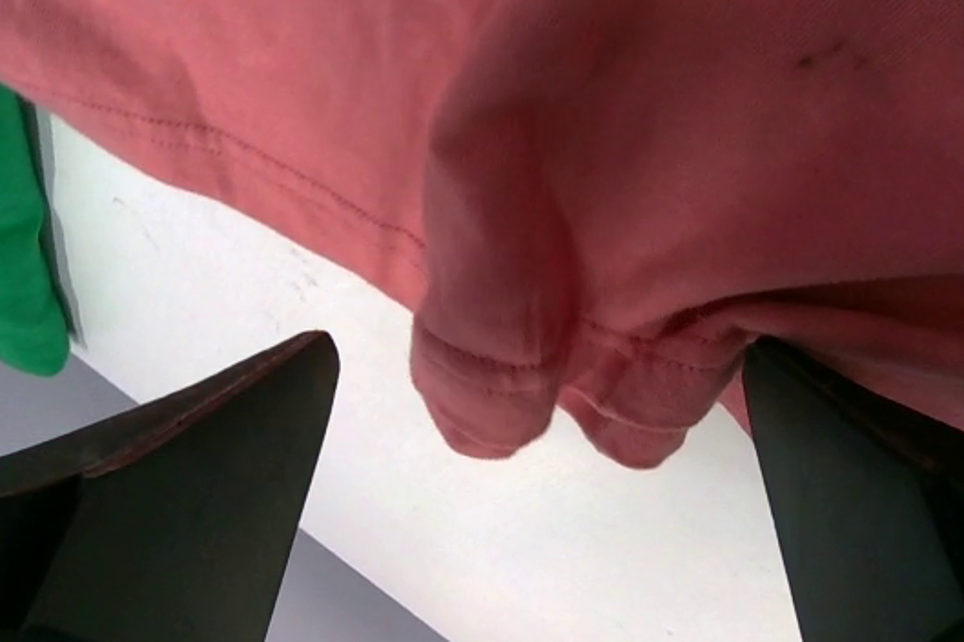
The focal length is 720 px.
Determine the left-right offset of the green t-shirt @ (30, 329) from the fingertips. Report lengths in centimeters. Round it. 23 to the left
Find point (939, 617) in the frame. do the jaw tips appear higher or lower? higher
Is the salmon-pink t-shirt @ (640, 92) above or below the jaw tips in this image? above
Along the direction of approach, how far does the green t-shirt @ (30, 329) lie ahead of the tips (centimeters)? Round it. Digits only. 9
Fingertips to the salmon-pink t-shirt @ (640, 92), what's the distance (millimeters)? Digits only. 62
